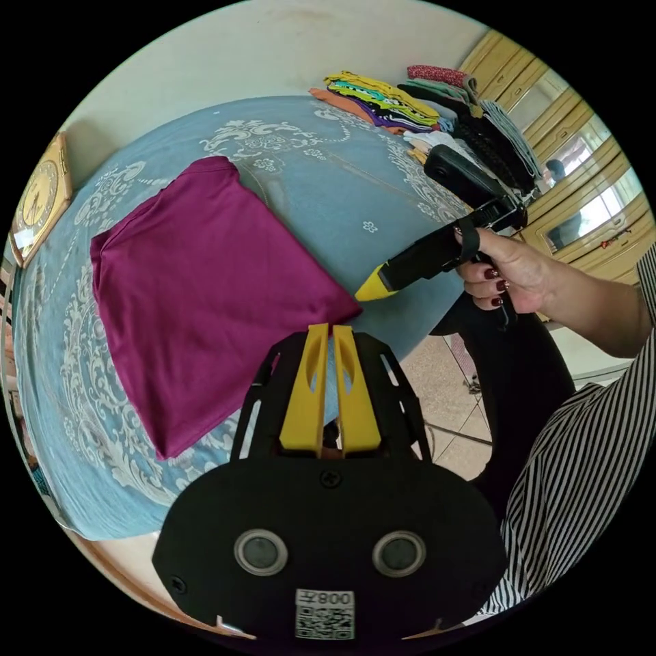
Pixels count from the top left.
Query: What depth does the camera see the point at column 478, row 408 at?
Result: about 104.9 cm
Query: Give me the depth of the point at column 216, row 181.
Result: about 26.2 cm
Query: In this picture, how far from the camera is the point at column 192, row 184?
Result: about 23.9 cm
Query: Can you tell how far the point at column 322, row 214 is from the camera?
Result: about 32.0 cm
Query: From where this photo was taken, how far away is the point at column 393, row 344?
Result: about 30.6 cm
Query: Depth reading at the point at column 254, row 197?
Result: about 27.9 cm
